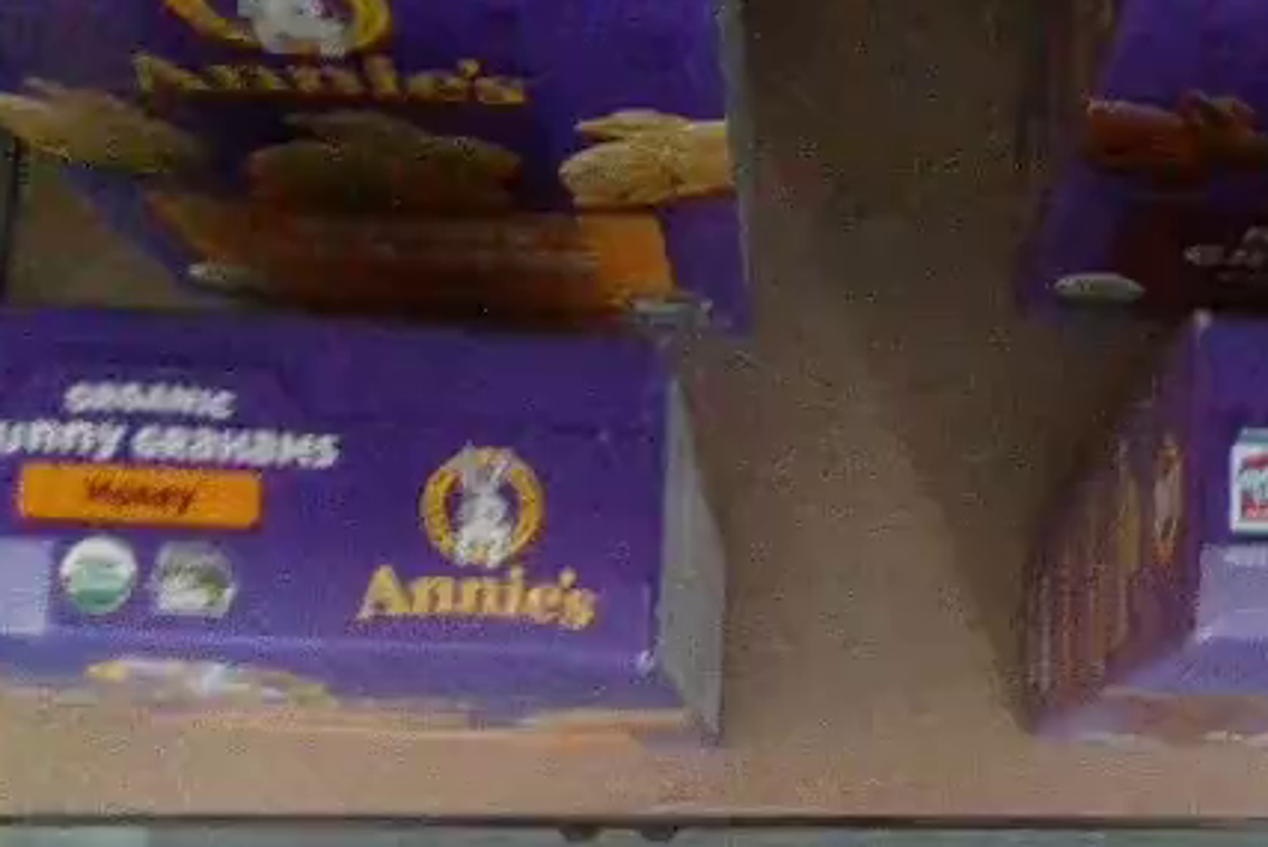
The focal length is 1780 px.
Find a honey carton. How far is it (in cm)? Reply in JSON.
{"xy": [304, 494], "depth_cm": 24.4}
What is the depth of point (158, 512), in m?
0.242
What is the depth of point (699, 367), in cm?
45.2
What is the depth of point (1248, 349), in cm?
25.2
